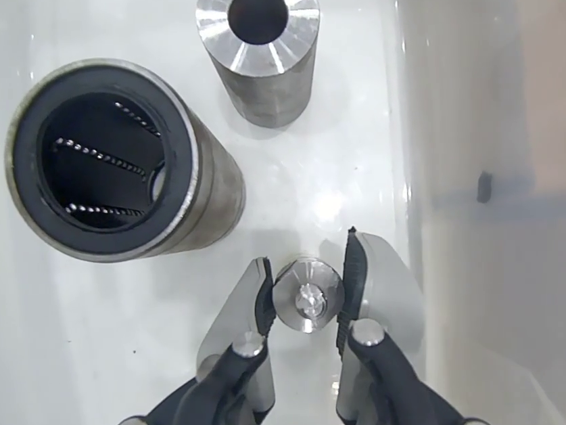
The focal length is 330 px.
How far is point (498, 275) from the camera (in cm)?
9.9
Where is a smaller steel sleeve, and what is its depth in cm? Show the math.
Pixel: (260, 36)
Opposite edges: (198, 33), (315, 46)
Size in pixels = √((315 - 198)² + (46 - 33)²) = 118 px
Actual size ≈ 3.6 cm
Distance = focal length · actual size / size in pixels = 330 · 3.6 / 118 = 10.1 cm
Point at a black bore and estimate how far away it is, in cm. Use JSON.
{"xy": [101, 164], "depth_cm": 10.5}
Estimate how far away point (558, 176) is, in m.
0.07
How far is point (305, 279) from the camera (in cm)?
11.1
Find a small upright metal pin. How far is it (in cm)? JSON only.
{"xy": [308, 307], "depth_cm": 11.1}
